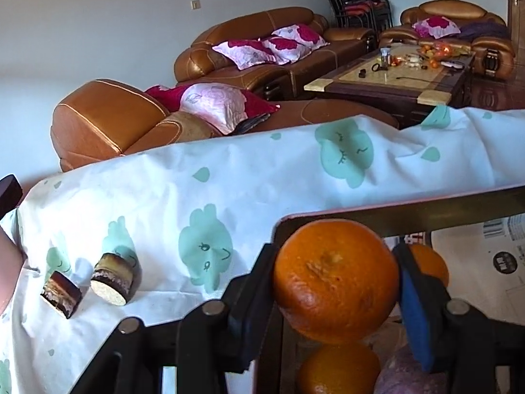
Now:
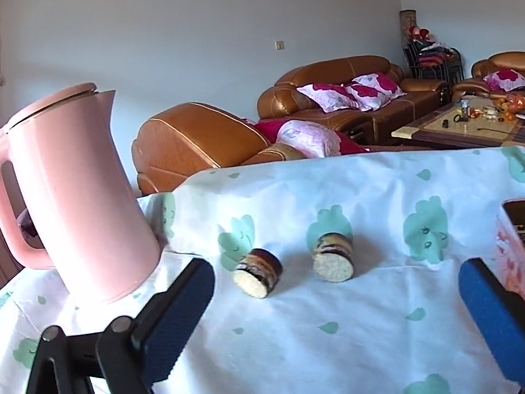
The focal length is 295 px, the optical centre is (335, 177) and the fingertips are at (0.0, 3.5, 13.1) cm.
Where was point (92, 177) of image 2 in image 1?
out of view
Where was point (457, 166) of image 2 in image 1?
[244, 160]
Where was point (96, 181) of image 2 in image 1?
out of view
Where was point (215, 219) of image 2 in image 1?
[45, 234]
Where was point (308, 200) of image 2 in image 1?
[100, 211]
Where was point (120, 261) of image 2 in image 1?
out of view
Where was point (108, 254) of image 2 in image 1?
out of view
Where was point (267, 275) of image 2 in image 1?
[61, 300]
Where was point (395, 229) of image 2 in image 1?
[171, 245]
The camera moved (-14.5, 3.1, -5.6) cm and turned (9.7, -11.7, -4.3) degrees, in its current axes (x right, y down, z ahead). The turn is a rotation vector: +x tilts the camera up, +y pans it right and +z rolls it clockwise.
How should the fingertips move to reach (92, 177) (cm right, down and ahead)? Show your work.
In image 1: out of view, so can't triangulate
Depth by eye ≈ 21.5 cm
Right of the camera ≈ -23.7 cm
Down from the camera ≈ 0.0 cm
From the fingertips = (right, down, depth) − fingertips = (-23.7, 0.0, 21.5) − (0.0, 3.5, 13.1) = (-23.7, -3.5, 8.4) cm
Would closing now pinch that exact spot? no
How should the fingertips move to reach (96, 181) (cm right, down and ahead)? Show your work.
In image 1: out of view, so can't triangulate
Depth by eye ≈ 22.0 cm
Right of the camera ≈ -23.5 cm
Down from the camera ≈ 0.5 cm
From the fingertips = (right, down, depth) − fingertips = (-23.5, 0.5, 22.0) − (0.0, 3.5, 13.1) = (-23.5, -3.0, 8.9) cm
Would closing now pinch that exact spot? no
